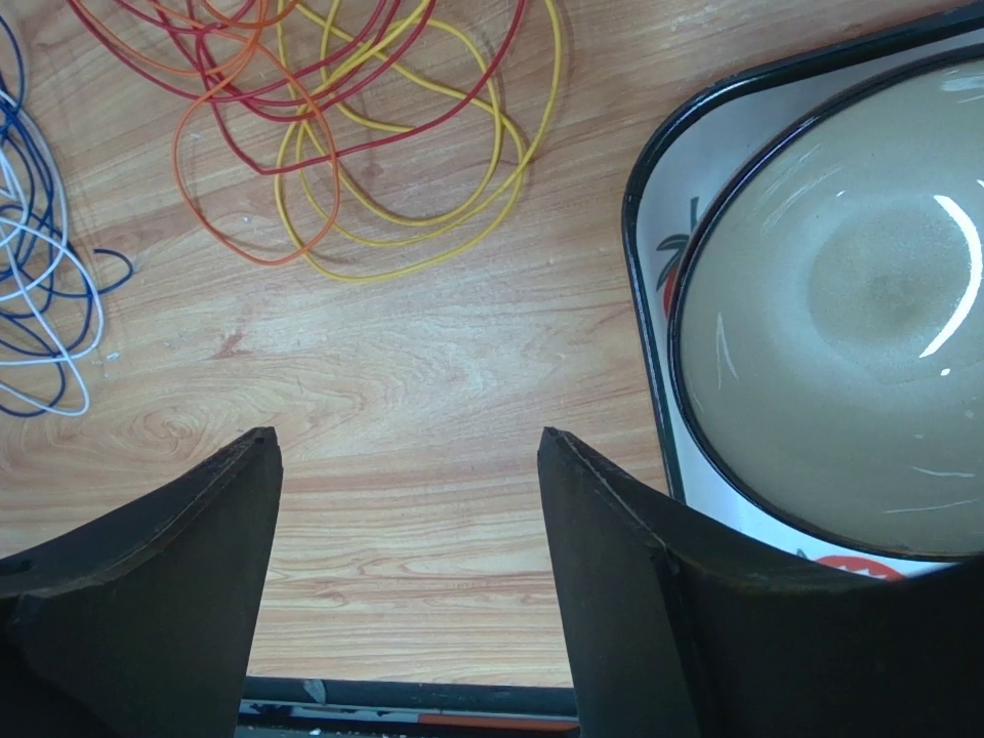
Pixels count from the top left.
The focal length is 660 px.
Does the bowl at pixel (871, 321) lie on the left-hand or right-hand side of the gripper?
right
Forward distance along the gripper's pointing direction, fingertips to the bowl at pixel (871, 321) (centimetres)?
6.3 cm
